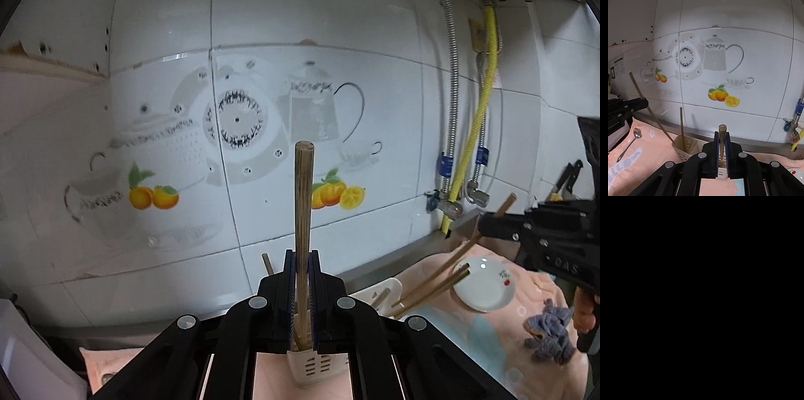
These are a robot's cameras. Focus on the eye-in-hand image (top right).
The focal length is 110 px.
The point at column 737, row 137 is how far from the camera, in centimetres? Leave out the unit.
36.0

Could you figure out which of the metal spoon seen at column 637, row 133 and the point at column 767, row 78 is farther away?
metal spoon seen at column 637, row 133

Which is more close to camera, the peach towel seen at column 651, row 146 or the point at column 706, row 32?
point at column 706, row 32

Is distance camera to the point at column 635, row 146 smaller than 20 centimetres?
No.

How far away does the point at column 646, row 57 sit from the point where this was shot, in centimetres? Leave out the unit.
36.4

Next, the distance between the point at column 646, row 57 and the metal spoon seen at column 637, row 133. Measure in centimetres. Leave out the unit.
41.5

